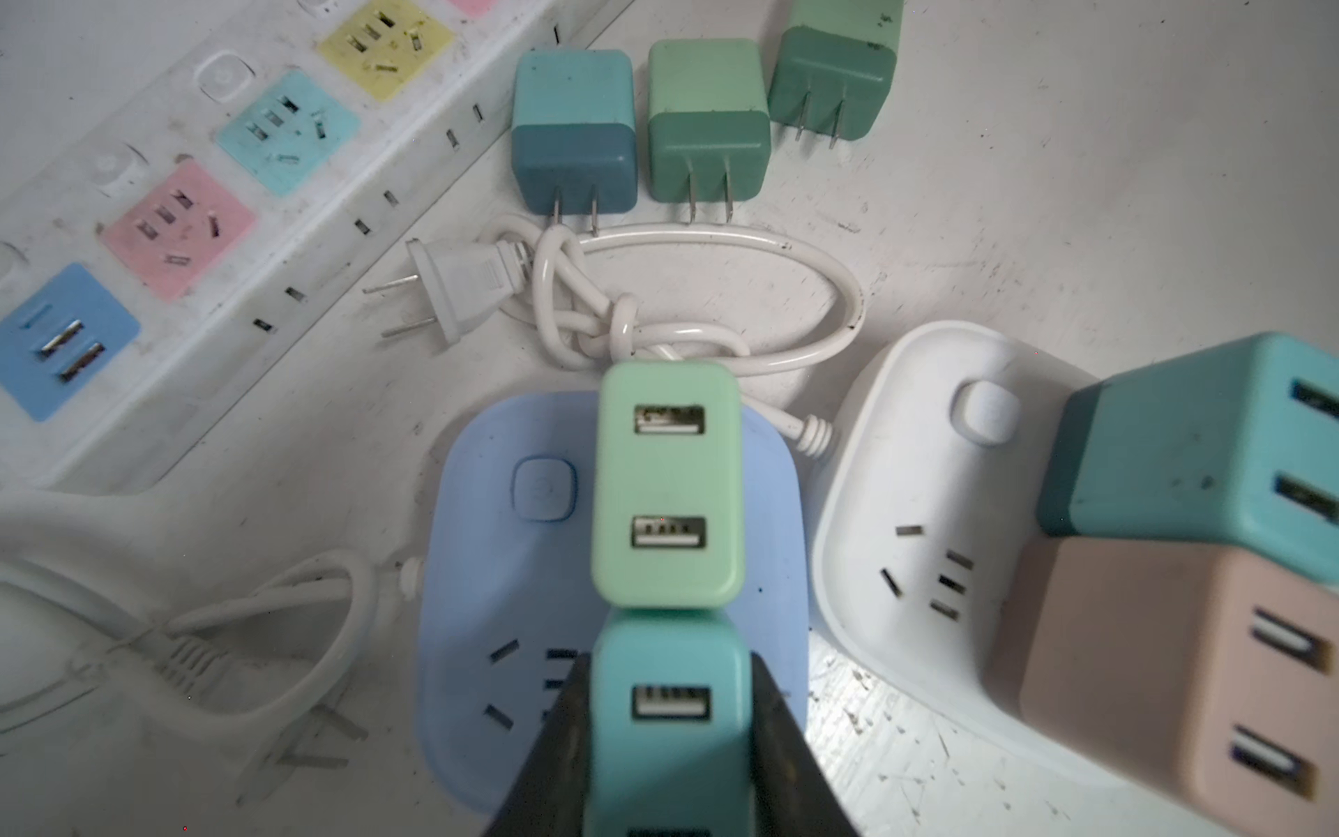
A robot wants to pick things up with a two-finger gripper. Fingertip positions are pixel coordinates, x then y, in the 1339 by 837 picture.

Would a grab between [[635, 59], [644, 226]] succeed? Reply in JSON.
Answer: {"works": true}

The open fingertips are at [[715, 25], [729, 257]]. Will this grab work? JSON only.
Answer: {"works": true}

